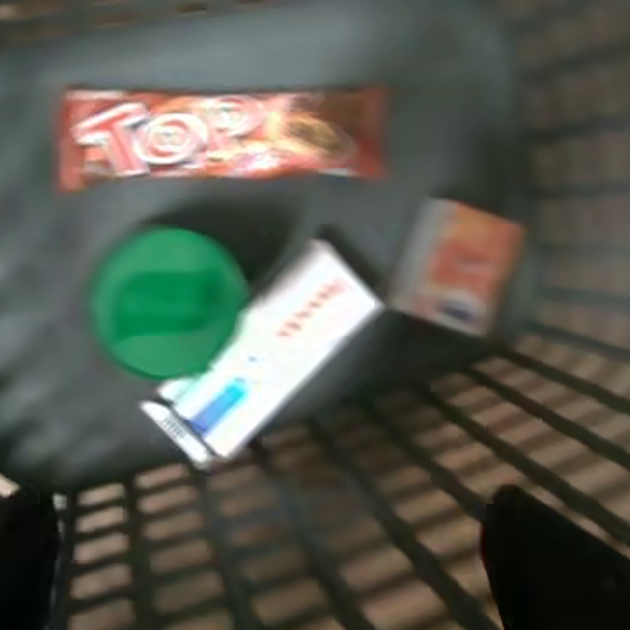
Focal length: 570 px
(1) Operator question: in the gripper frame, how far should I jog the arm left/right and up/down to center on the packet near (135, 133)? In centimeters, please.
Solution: Shift 6.7 cm left and 2.8 cm up.
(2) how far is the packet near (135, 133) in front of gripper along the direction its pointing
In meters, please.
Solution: It's 0.229 m.
